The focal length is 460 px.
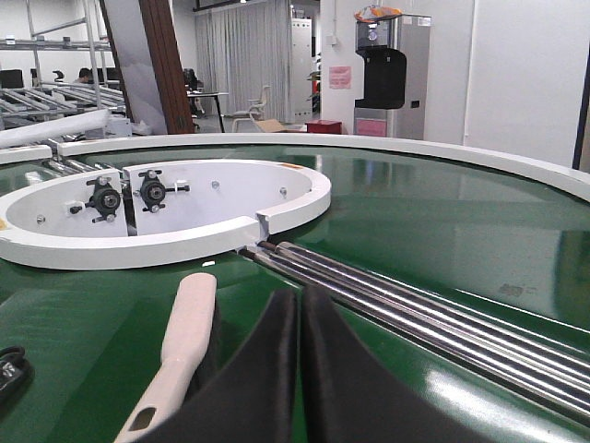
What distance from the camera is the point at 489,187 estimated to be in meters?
1.00

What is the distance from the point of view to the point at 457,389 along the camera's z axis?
38.5 centimetres

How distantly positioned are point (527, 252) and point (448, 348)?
11.63 inches

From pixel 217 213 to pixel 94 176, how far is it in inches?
11.67

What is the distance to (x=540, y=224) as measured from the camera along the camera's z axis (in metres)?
0.77

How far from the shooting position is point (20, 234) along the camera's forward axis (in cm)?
65.8

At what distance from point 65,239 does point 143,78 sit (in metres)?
1.63

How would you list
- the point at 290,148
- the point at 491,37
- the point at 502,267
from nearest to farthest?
the point at 502,267 → the point at 290,148 → the point at 491,37

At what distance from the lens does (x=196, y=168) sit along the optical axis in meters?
1.16

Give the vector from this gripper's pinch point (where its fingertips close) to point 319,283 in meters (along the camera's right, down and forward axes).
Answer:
(0.030, 0.070, 0.456)

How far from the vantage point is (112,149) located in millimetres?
1559

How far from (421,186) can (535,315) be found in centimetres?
55.8

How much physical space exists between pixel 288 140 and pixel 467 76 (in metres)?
2.20

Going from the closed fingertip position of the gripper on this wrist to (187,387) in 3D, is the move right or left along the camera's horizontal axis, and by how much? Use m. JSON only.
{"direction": "left", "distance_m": 0.074}

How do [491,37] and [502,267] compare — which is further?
[491,37]

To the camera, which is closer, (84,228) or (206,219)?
(84,228)

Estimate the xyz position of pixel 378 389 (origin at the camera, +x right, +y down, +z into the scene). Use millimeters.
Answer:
(13, 29, 72)

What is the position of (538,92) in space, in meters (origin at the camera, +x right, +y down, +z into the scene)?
(1.593, -0.733, 3.022)

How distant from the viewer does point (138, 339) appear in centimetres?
46.5

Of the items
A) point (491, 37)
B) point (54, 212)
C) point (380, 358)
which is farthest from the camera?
point (491, 37)

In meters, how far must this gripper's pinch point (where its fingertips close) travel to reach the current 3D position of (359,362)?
0.04

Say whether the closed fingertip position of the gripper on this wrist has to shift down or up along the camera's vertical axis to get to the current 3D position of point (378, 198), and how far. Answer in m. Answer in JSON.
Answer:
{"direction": "up", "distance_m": 0.042}

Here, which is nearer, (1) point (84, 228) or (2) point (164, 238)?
(2) point (164, 238)

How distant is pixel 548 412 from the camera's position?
359mm

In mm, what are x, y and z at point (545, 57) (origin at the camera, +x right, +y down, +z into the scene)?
(1596, -940, 2951)

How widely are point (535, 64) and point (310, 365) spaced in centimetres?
343.4

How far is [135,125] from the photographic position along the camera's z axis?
2.15m
